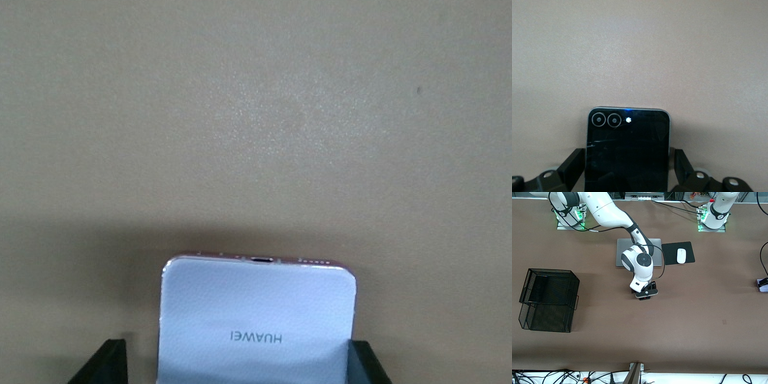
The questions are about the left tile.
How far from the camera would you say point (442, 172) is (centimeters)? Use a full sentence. From where the picture was taken, point (442, 172) is about 15.6 cm away.
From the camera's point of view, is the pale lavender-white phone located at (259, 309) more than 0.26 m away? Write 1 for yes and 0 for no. 0
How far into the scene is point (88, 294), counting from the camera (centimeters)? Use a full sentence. Measured from the camera, point (88, 294) is 15.3 cm away.
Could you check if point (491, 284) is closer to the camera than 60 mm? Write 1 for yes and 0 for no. 0
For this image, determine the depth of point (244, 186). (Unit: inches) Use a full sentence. Looking through the camera, point (244, 186) is about 6.1 in away.
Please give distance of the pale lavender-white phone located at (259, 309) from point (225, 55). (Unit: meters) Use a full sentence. The real-world distance between the pale lavender-white phone located at (259, 309) and point (225, 55) is approximately 0.100 m.
